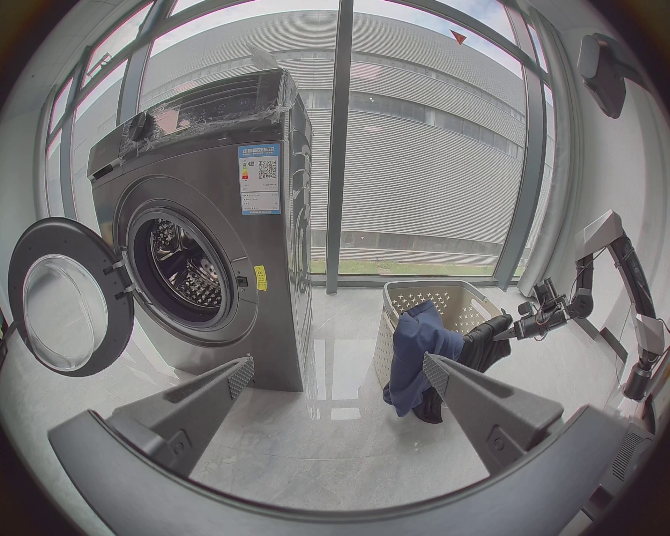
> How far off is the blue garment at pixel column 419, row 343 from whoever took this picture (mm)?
Looks like 364 mm.
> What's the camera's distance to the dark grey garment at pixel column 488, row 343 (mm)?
The camera is 403 mm from the dark grey garment at pixel column 488, row 343.
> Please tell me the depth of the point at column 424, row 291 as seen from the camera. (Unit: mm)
It's roughly 628 mm from the lens.
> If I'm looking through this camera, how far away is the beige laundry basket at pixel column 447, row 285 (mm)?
Maybe 630 mm.
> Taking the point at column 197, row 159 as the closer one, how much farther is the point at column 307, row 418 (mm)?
Around 255 mm, I think.
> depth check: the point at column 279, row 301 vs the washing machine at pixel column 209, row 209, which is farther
The point at column 279, row 301, it's more distant.
